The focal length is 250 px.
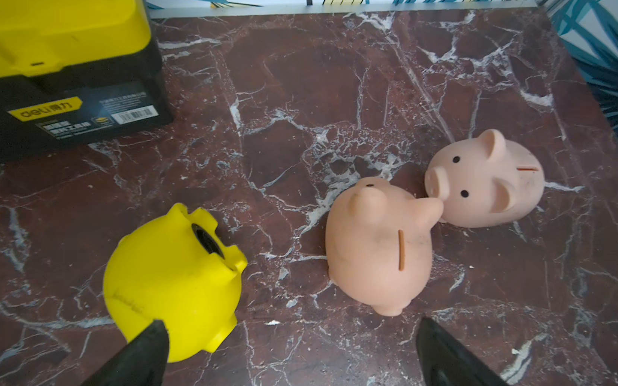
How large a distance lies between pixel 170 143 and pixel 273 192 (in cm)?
14.0

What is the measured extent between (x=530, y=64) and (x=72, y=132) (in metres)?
0.713

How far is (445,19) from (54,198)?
0.644m

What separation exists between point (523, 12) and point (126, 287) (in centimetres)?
76.8

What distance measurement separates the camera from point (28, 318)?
22.9 centimetres

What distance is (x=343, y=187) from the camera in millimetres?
339

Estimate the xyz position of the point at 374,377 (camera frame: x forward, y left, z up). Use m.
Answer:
(0.290, -0.071, -0.191)

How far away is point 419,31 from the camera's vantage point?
0.447 meters

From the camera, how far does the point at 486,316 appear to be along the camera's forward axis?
1.110 feet

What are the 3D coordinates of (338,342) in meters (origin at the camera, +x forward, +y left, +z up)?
(0.290, -0.032, -0.157)

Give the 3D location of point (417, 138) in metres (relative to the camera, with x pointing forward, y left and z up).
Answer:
(0.386, -0.160, 0.076)

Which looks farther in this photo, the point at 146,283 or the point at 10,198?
the point at 10,198

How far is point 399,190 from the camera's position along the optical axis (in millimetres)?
248

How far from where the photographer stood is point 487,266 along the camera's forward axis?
1.172 ft

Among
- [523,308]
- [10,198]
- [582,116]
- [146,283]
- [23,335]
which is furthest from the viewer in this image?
[582,116]

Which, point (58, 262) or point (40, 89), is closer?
point (40, 89)

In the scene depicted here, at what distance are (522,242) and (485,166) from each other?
0.590 feet

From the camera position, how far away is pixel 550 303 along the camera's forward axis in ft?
1.194

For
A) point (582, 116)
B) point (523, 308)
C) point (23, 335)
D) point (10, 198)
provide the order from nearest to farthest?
point (23, 335), point (10, 198), point (523, 308), point (582, 116)

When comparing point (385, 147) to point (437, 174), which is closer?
point (437, 174)

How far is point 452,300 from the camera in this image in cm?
33.4

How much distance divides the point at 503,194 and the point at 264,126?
0.276 meters

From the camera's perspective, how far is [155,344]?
0.083 m
